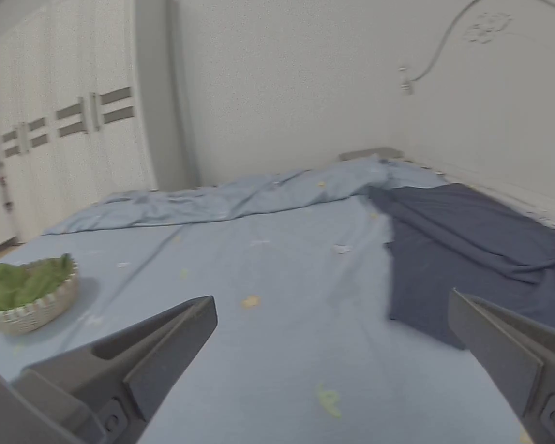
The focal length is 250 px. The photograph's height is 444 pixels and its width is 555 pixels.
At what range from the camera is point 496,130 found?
56.6 cm

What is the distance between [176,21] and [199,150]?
3.401ft

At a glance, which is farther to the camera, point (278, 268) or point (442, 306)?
point (278, 268)

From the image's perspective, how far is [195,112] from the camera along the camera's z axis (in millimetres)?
1797

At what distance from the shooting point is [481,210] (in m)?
0.539

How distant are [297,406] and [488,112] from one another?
0.913 metres

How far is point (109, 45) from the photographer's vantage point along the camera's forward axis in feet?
3.908

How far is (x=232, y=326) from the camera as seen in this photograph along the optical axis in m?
0.410

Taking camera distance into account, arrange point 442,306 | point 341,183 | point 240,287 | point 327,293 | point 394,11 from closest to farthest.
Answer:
point 442,306 → point 327,293 → point 240,287 → point 341,183 → point 394,11

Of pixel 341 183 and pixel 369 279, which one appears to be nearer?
pixel 369 279

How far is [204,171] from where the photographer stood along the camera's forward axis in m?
1.979

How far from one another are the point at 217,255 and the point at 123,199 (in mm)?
858

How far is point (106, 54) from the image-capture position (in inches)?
47.81

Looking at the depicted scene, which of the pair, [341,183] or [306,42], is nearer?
[341,183]

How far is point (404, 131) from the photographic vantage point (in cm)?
127.1

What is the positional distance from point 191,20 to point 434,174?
1.986 meters

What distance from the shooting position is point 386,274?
0.445m

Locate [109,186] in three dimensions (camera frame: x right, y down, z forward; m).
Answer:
(-1.117, -0.188, 1.527)

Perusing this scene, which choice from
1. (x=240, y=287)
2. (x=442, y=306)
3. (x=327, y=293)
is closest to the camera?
(x=442, y=306)

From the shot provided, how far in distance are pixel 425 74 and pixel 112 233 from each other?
152.2 centimetres

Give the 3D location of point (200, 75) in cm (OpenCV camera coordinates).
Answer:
(-62.5, -106.6, 168.2)

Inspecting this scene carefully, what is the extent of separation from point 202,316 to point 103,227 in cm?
116.7

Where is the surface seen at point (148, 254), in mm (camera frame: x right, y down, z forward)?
(-374, 101, 716)
